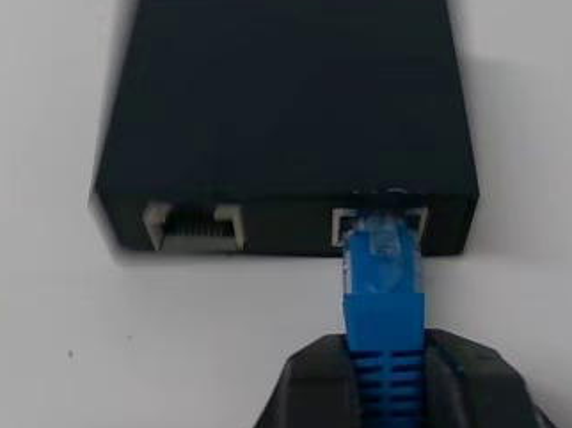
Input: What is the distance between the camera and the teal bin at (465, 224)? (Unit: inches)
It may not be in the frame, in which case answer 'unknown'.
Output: unknown
Input: Where along the depth axis is point (315, 359), counting from the camera? (Unit: inches)
Output: approx. 3.2 in
Input: Give the pixel coordinates of the small black box. It may not be in the frame, in which case answer 'unknown'.
Output: (283, 89)
Input: How far apart are point (182, 36) and point (55, 395) in real space, point to point? (Unit: inches)
Output: approx. 2.2 in
